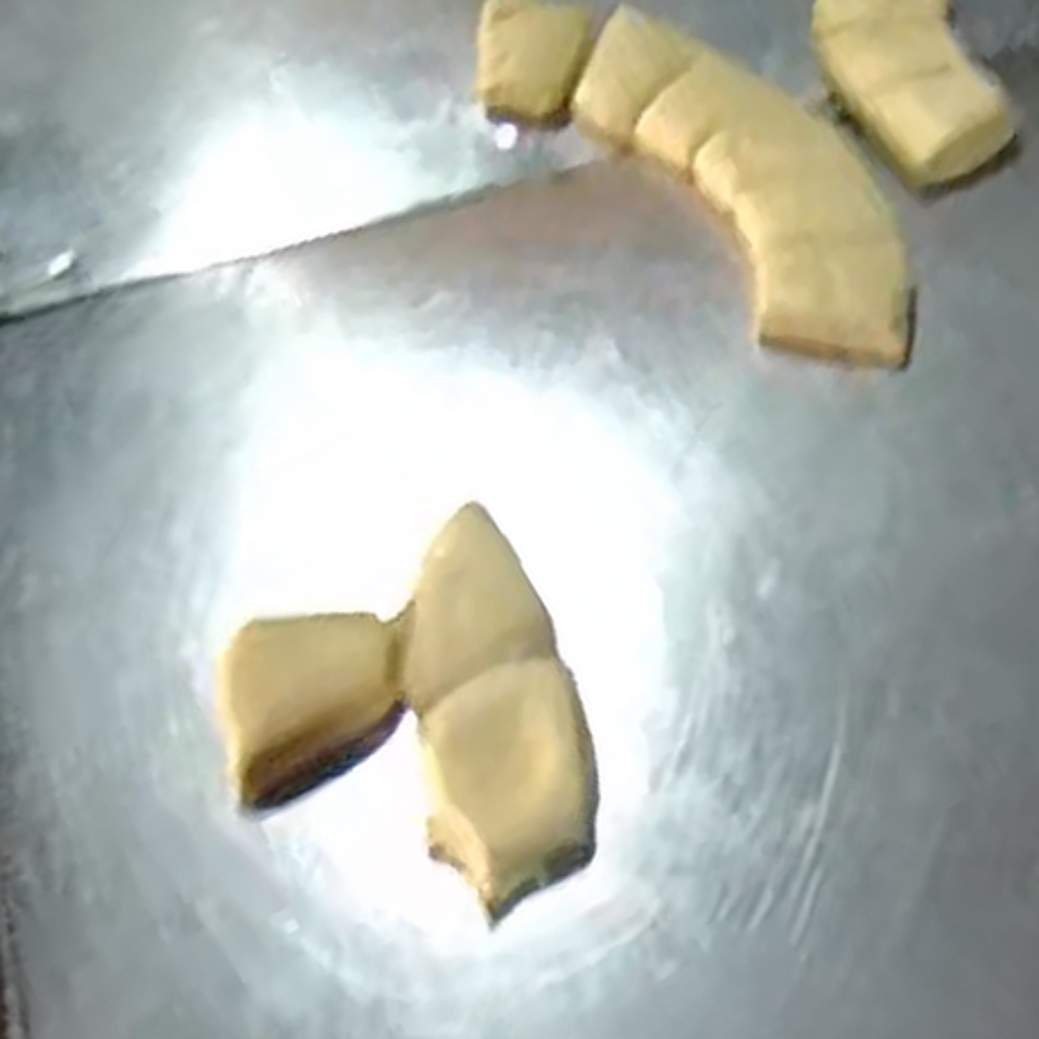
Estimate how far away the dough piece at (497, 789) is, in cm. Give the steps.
Endpoints: (505, 664), (505, 917)
True size ≈ 8.1 cm
Apparent size = 917 − 664 = 253 px
Focal length ≈ 1690 px
Depth = focal length × true size ÷ apparent size = 1690 × 8.1 ÷ 253 = 54.1 cm
